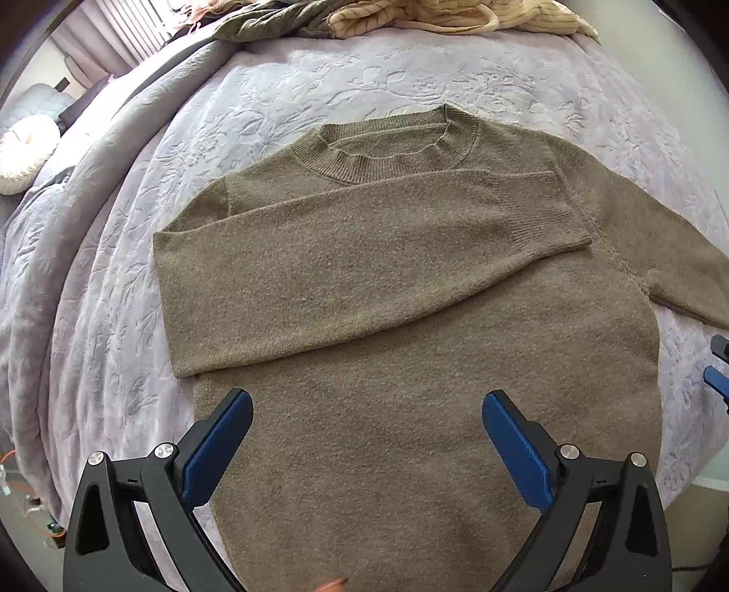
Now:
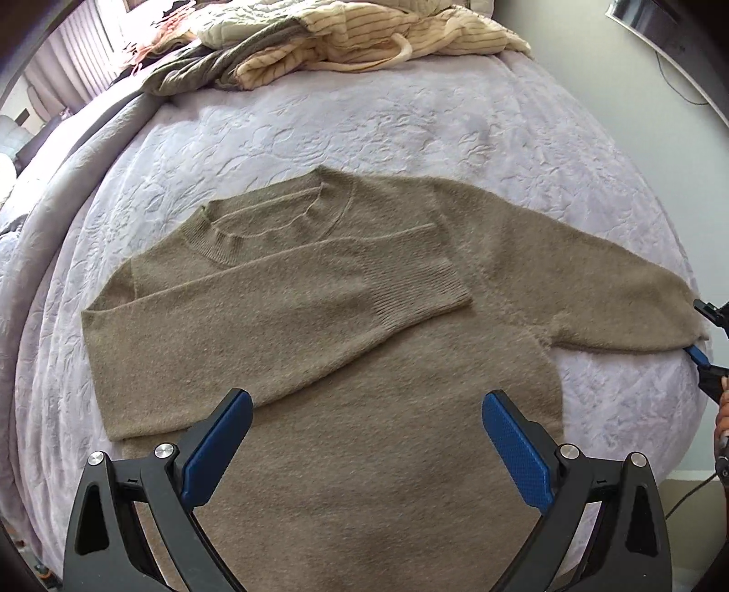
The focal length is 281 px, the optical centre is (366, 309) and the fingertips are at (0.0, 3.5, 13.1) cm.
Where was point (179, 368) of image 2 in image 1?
[292, 284]
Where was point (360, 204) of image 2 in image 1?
[486, 144]
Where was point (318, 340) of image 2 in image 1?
[462, 260]
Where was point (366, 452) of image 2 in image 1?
[511, 377]
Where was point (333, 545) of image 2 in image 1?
[468, 486]
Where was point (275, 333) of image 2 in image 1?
[417, 249]
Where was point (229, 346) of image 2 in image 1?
[361, 260]
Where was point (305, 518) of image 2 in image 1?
[441, 457]
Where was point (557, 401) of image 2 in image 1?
[656, 346]
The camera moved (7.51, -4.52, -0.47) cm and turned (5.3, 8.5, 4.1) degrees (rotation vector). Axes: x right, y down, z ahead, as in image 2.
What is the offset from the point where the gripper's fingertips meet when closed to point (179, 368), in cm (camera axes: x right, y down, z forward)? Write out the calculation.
In image 1: (292, 284)
Lens distortion: too large to triangulate
Depth ≈ 20.0 cm
Right of the camera ≈ -16.0 cm
Down from the camera ≈ 5.0 cm
Offset = (right, down, depth) − fingertips = (-16.0, 5.0, 20.0) − (0.0, 3.5, 13.1) = (-16.0, 1.5, 6.9) cm
Between the fingers? no
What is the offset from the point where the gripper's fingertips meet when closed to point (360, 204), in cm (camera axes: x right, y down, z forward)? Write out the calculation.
In image 1: (486, 144)
Lens distortion: too large to triangulate
Depth ≈ 24.8 cm
Right of the camera ≈ -0.5 cm
Down from the camera ≈ -9.7 cm
Offset = (right, down, depth) − fingertips = (-0.5, -9.7, 24.8) − (0.0, 3.5, 13.1) = (-0.5, -13.2, 11.7) cm
Between the fingers? no
